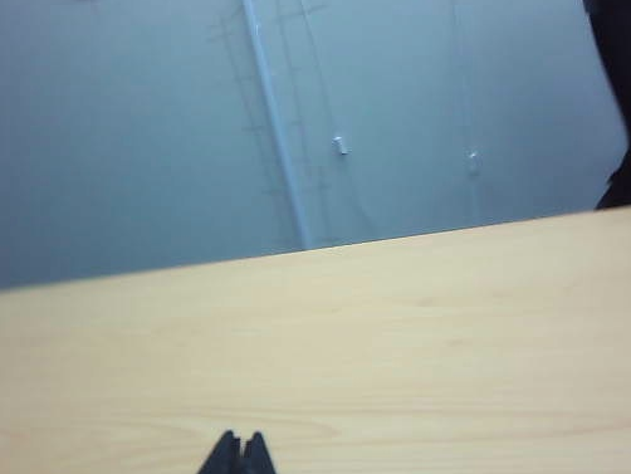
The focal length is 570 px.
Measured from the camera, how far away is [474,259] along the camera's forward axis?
25.45 inches

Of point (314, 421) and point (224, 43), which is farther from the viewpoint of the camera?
point (224, 43)

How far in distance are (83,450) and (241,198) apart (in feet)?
5.703

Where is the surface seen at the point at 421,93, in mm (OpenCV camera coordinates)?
(350, -473, 1899)

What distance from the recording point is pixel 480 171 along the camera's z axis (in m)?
1.945

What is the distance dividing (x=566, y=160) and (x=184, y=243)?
1.428 metres

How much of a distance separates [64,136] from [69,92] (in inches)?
6.91

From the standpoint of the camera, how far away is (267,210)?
2172 millimetres

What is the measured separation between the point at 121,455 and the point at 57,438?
0.278ft

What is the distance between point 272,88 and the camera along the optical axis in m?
2.003

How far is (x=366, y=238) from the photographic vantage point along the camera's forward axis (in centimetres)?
212.9

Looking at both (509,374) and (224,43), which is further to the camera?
(224,43)

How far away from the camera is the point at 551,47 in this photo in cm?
176.5

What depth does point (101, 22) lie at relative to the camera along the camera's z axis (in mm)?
2012

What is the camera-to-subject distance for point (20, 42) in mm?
2076

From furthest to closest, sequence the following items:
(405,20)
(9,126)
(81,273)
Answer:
(81,273)
(9,126)
(405,20)

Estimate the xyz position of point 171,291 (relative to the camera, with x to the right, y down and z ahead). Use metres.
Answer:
(-0.197, 0.074, 0.776)

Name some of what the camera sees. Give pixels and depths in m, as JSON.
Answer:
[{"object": "grey wall", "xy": [79, 123], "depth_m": 2.169}]
